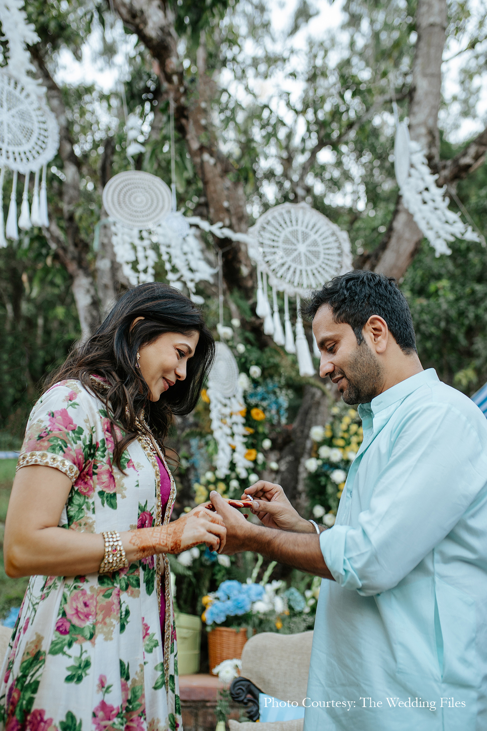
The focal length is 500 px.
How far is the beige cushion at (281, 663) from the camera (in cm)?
211.1
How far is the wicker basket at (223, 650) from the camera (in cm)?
300.4
